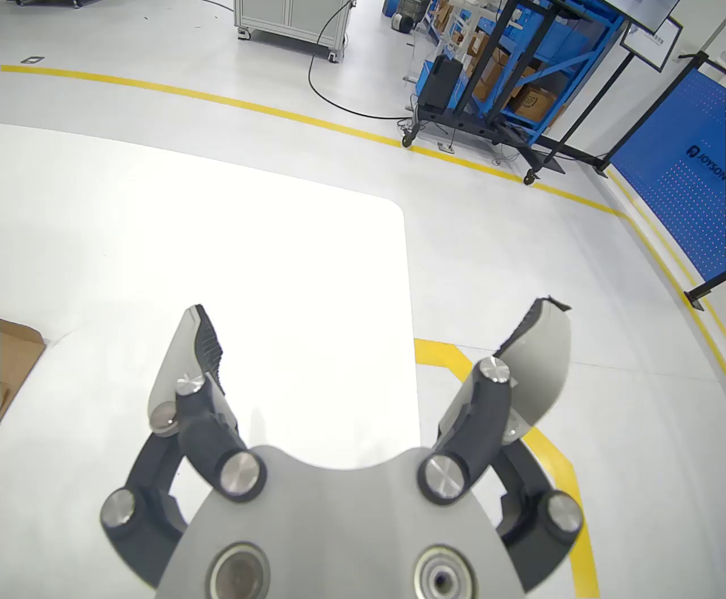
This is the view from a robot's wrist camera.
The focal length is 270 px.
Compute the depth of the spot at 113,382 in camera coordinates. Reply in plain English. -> In camera coordinates, the spot at 113,382 has a depth of 0.233 meters.
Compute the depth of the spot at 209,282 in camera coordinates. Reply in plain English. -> In camera coordinates, the spot at 209,282 has a depth of 0.300 meters.
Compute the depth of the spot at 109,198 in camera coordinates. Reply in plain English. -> In camera coordinates, the spot at 109,198 has a depth of 0.327 meters.
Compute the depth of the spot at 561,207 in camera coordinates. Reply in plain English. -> In camera coordinates, the spot at 561,207 has a depth of 1.893 meters.
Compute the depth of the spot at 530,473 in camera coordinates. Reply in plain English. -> In camera coordinates, the spot at 530,473 has a depth of 0.075 meters.
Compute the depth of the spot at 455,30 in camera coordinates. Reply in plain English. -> In camera coordinates, the spot at 455,30 has a depth of 2.170 meters.
